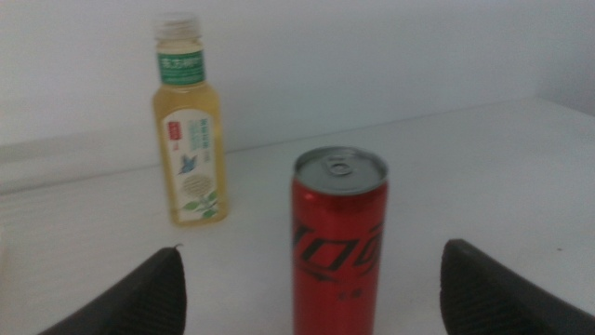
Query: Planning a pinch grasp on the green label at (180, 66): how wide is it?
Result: 2.6 centimetres
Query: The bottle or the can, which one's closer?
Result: The can
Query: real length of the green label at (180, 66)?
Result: 3.8 centimetres
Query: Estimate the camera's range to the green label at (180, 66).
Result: 37.7 centimetres
